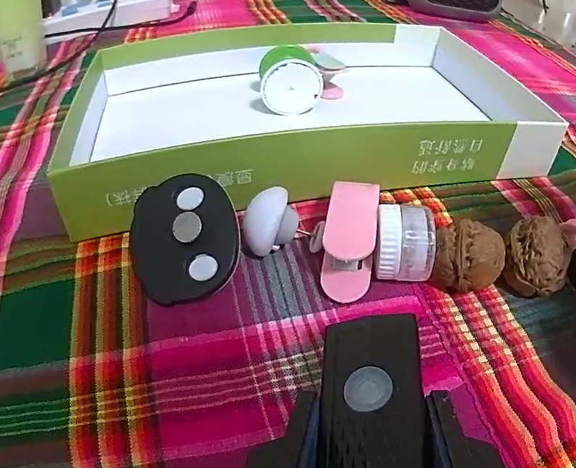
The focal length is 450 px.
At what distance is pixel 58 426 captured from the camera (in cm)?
11.9

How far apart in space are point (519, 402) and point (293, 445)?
8.0 cm

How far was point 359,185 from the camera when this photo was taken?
16.8 centimetres

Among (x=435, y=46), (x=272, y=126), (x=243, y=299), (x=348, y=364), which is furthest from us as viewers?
(x=435, y=46)

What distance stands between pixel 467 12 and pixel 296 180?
0.406m

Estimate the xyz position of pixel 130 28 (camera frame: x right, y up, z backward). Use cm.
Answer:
(-16.4, 20.7, -40.0)

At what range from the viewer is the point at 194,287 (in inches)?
5.89

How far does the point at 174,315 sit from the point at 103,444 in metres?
0.051

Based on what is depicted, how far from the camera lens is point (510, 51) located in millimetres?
384

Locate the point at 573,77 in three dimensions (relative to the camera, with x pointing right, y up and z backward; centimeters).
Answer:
(26.6, 16.3, -35.3)

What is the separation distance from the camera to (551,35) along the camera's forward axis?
25.70 inches

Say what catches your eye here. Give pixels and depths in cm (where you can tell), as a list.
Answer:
- shallow green-and-white box (292, 161): 17.6 cm
- clear jar (406, 242)
- black remote (370, 415): 10.0 cm
- small white knob (268, 223): 15.5 cm
- black fob (184, 237): 14.6 cm

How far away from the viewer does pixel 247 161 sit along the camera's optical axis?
0.560ft

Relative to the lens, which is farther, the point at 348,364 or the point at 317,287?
the point at 317,287

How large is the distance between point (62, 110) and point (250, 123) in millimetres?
136

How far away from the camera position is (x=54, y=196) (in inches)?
6.22

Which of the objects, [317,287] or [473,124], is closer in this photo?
[317,287]

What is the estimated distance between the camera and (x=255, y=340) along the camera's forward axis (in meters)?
0.142
